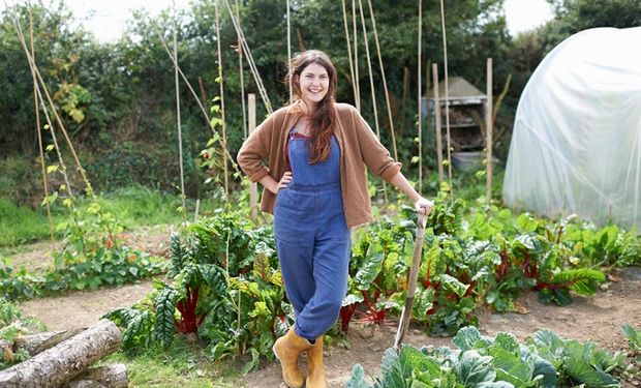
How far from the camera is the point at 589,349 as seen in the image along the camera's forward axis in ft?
9.28

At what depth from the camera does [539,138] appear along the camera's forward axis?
7203mm

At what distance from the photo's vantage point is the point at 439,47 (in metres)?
10.3

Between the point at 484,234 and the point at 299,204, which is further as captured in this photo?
the point at 484,234

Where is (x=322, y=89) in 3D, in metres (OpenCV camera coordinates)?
(0.01, -0.45, 2.66)

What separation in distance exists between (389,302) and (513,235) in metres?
1.59

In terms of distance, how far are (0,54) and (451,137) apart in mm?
6940

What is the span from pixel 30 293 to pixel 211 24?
5831 millimetres

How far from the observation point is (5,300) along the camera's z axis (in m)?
4.10

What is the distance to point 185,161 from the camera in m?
8.87

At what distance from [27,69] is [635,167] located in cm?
754

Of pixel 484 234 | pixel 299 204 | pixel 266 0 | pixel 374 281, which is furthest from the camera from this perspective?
pixel 266 0

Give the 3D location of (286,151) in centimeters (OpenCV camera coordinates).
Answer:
(-15, -19, 279)

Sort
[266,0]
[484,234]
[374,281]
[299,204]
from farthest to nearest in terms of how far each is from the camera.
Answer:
[266,0] → [484,234] → [374,281] → [299,204]

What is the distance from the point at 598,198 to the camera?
6289 mm

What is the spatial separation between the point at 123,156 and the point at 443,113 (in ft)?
17.1

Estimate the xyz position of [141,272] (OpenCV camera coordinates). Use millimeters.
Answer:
(-1439, 630, 4953)

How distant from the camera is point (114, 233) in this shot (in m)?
5.31

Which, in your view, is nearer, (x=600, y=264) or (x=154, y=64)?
(x=600, y=264)

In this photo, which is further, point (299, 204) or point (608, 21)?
point (608, 21)

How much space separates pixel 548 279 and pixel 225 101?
661 cm

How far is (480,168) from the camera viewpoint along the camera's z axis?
9477 millimetres

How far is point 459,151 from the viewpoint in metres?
10.2
